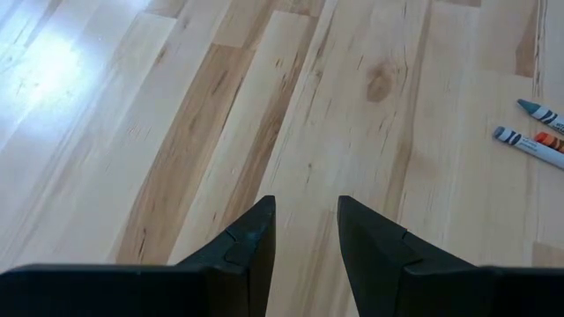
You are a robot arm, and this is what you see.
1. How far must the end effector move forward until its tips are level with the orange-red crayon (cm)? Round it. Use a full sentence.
Ignoring sideways offset, the orange-red crayon is ahead of the fingertips along the gripper's axis by 9 cm.
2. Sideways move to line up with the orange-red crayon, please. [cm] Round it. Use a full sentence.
Taken left-right from the claw, the orange-red crayon is located 17 cm right.
